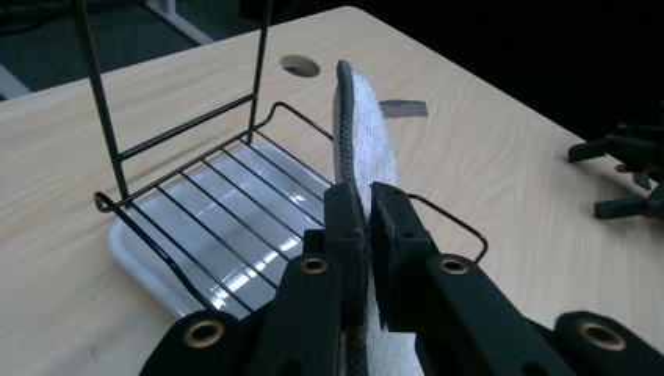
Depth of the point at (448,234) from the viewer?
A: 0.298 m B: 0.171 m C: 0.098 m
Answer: A
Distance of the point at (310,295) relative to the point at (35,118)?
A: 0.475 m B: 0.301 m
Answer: B
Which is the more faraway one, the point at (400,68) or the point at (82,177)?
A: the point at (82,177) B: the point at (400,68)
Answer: B
